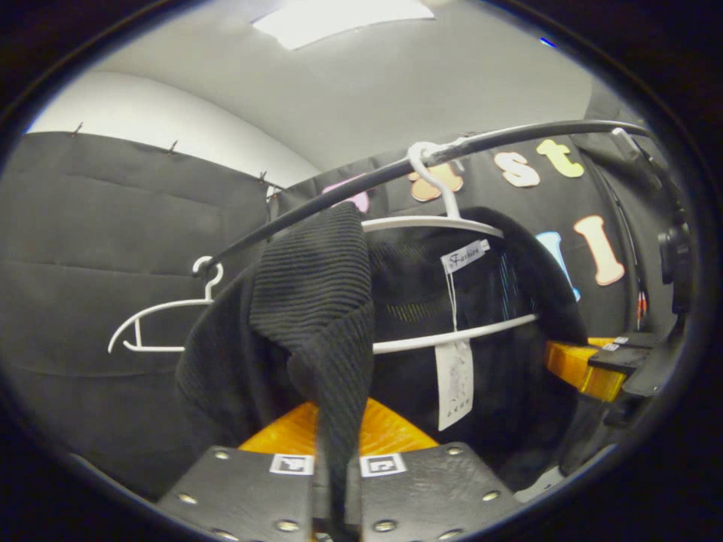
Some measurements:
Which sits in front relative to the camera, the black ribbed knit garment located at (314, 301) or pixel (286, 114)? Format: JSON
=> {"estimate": "black ribbed knit garment located at (314, 301)"}
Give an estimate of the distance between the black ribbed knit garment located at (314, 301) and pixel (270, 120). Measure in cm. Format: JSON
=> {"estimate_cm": 275.8}
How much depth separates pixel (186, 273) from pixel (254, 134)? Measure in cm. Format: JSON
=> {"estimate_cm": 115.6}
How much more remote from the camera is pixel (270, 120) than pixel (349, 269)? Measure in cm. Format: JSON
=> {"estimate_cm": 184.3}
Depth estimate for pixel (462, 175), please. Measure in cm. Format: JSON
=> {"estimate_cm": 98.9}
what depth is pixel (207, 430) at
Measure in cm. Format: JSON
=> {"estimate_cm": 9.4}
